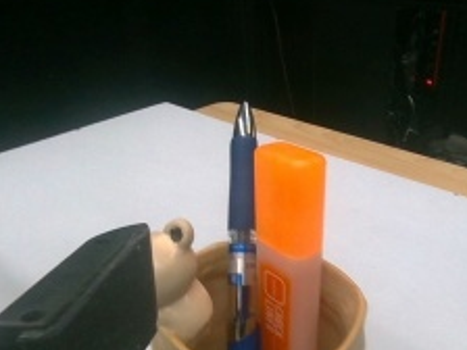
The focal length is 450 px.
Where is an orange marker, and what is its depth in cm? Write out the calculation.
Pixel: (288, 259)
Opposite edges: (257, 259), (321, 261)
Apparent size = sqrt((321 - 257)^2 + (261 - 259)^2) = 64 px
True size: about 2.5 cm
Distance from the camera = focal length * true size / apparent size = 450 * 2.5 / 64 = 17.6 cm
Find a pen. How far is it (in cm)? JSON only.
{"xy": [242, 240], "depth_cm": 18.0}
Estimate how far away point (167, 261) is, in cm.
14.2
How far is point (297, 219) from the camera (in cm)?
15.4
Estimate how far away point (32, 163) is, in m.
0.44
